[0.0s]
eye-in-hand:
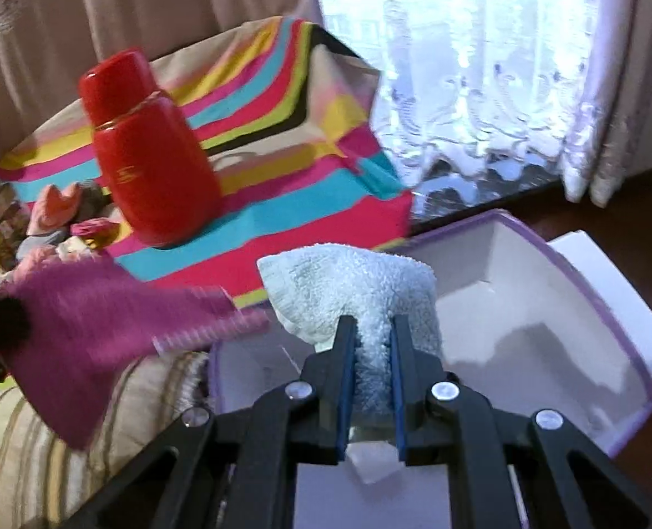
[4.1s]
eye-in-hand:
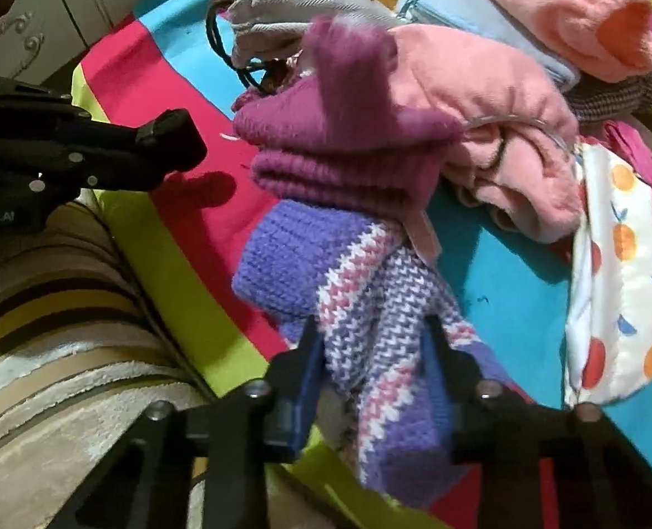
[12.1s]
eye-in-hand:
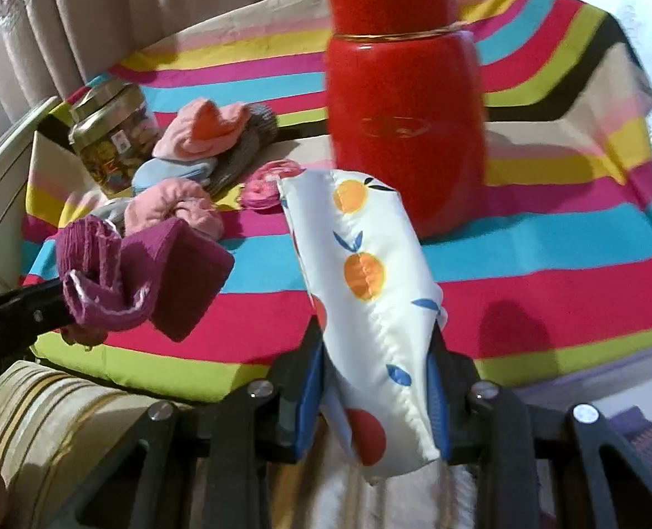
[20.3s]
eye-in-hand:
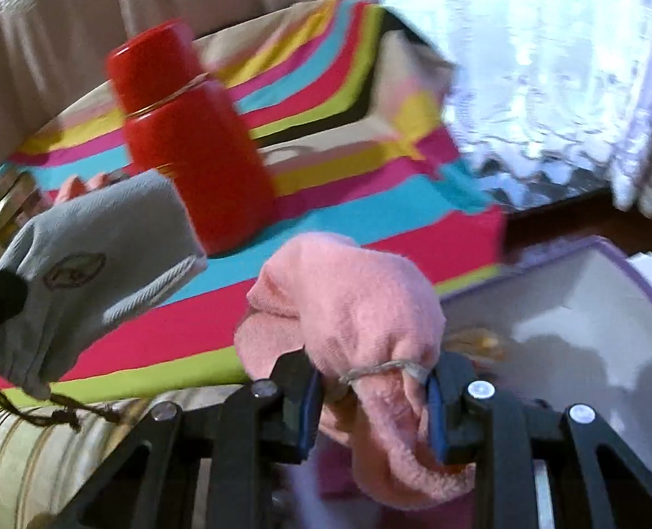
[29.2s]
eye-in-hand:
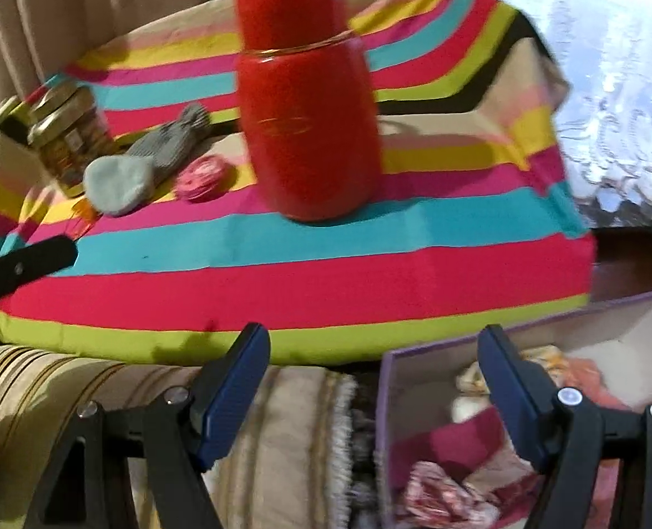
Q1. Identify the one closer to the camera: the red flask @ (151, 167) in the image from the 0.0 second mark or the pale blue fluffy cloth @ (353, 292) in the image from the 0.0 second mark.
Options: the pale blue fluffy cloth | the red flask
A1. the pale blue fluffy cloth

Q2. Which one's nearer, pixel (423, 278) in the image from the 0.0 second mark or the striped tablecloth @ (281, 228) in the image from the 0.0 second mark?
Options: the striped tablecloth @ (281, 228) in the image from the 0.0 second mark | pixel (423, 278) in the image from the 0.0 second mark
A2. pixel (423, 278) in the image from the 0.0 second mark

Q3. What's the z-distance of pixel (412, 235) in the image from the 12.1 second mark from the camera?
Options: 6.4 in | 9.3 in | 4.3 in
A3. 4.3 in

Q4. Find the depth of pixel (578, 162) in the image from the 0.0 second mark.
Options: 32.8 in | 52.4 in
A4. 32.8 in

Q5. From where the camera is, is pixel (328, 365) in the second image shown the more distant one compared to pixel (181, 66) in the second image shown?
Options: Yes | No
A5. No

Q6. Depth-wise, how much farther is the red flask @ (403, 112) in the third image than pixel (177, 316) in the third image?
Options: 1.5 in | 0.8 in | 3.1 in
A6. 1.5 in

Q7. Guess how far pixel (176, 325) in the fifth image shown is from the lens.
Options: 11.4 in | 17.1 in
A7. 11.4 in

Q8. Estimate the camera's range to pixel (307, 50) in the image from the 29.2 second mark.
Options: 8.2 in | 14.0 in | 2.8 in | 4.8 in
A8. 8.2 in

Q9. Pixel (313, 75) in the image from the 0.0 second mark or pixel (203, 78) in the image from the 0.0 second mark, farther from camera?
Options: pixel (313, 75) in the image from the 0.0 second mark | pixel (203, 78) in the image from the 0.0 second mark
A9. pixel (203, 78) in the image from the 0.0 second mark

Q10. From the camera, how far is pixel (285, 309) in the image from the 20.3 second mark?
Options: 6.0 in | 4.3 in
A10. 4.3 in

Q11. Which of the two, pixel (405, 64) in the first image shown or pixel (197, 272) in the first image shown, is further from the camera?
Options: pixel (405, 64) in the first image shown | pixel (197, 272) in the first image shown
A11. pixel (405, 64) in the first image shown

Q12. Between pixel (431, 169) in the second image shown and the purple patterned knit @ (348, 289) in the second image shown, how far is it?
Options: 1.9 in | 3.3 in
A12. 1.9 in

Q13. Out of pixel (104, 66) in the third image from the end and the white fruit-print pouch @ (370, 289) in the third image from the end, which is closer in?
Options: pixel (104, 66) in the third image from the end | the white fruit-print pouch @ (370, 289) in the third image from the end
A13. the white fruit-print pouch @ (370, 289) in the third image from the end

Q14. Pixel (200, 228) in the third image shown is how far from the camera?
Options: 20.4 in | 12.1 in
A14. 12.1 in

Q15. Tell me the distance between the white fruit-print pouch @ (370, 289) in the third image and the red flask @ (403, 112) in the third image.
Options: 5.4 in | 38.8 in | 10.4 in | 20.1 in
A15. 5.4 in

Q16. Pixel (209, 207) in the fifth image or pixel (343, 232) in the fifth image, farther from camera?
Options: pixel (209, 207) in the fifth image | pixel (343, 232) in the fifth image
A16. pixel (209, 207) in the fifth image

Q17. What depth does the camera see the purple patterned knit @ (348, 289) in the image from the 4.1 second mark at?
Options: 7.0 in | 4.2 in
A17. 4.2 in

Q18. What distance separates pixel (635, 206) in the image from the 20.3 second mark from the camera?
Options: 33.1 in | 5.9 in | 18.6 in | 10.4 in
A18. 33.1 in

